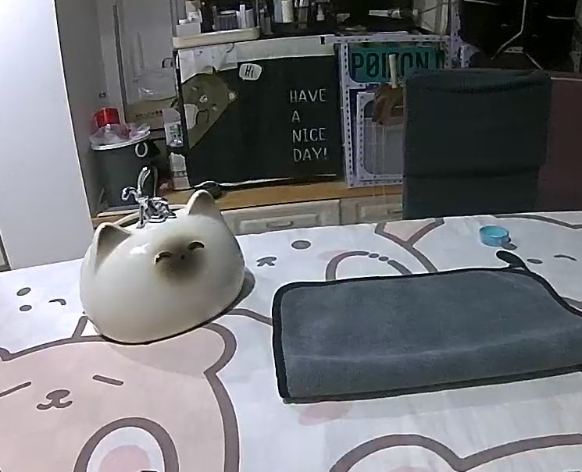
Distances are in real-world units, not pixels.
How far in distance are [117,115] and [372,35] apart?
108.3 centimetres

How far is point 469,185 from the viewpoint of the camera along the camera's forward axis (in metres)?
1.408

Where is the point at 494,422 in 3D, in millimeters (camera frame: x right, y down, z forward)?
(160, 145, 425)

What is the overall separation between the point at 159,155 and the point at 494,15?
144.5 cm

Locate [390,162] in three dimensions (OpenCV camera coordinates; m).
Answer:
(0.386, -0.296, 2.287)

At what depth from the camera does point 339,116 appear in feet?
7.414

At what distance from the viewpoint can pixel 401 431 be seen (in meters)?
0.427

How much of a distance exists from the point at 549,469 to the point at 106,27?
250.5 cm

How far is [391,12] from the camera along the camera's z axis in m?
2.348

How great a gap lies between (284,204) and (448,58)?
2.800 ft

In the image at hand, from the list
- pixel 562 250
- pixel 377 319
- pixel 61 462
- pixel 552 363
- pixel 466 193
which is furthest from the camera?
pixel 466 193

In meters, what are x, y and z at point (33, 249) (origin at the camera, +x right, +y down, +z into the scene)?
(-1.094, 0.019, 2.323)

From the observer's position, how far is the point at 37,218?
7.444 ft

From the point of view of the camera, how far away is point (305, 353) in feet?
1.636

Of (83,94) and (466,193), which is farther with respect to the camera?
(83,94)

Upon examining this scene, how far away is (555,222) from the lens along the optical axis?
29.78 inches

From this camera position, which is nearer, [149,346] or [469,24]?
[149,346]

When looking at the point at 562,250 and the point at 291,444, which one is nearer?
the point at 291,444

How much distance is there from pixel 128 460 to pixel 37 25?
1984 millimetres

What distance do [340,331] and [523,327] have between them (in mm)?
174

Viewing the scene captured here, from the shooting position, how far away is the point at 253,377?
0.507 m

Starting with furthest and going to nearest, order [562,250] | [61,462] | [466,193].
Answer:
[466,193] > [562,250] > [61,462]

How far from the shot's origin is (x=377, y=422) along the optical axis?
17.31 inches
